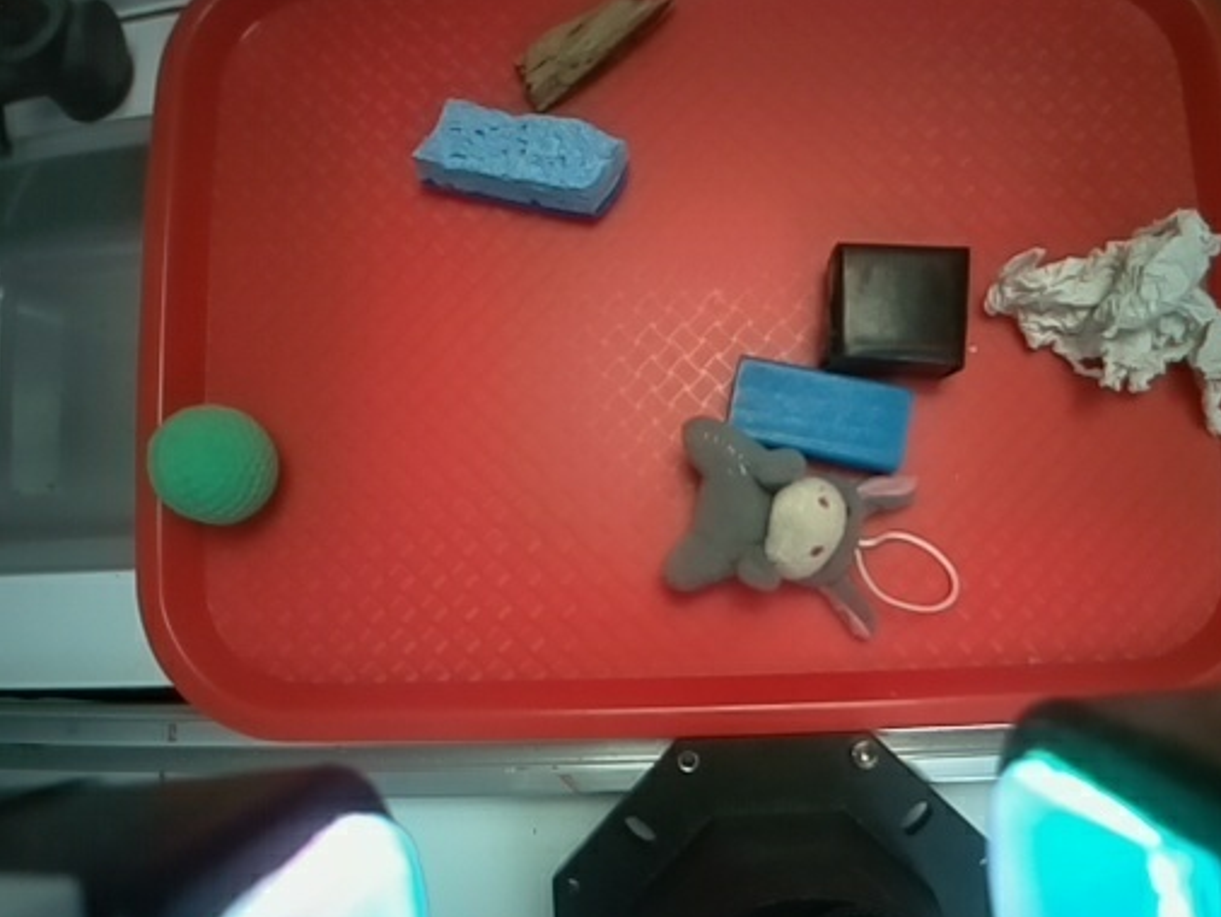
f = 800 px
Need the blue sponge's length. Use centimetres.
6.8 centimetres
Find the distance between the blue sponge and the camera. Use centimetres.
26.6 centimetres
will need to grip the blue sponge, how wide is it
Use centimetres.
3.0 centimetres
